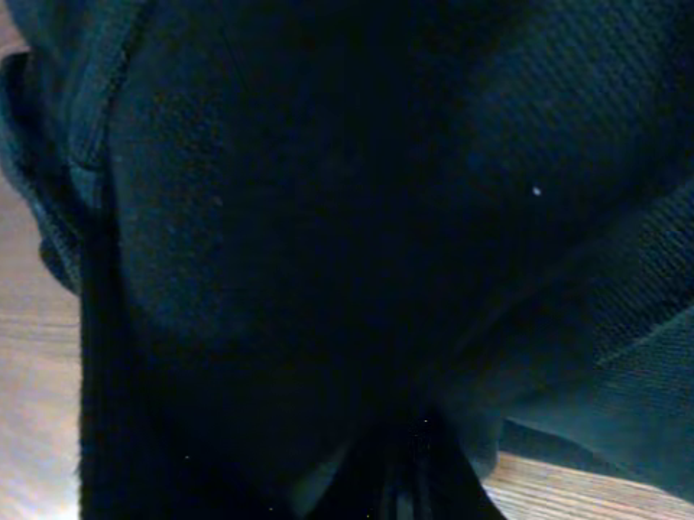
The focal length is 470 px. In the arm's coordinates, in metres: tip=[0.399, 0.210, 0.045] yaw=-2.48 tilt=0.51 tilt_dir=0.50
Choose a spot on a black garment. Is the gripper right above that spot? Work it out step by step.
Black garment: pixel (480, 215)
Going straight down, the gripper lands at: (449, 373)
Offset right in the picture ~ 0.003 m
Offset up in the picture ~ 0.038 m
Picture right, in the arm's axes = (cos(yaw), sin(yaw)) = (cos(-2.48), sin(-2.48)) = (-0.789, -0.614)
Picture up, in the arm's axes = (-sin(yaw), cos(yaw)) = (0.614, -0.789)
Move = offset right * picture right + offset up * picture up = 0.003 * (-0.789, -0.614) + 0.038 * (0.614, -0.789) = (0.021, -0.032) m
Target = tip + move = (0.399, 0.210) + (0.021, -0.032) = (0.420, 0.178) m
Length of the move = sqrt(0.021**2 + (-0.032)**2) = 0.038 m
Lined up (within 0.02 m)? 0.038 >= 0.02, so no
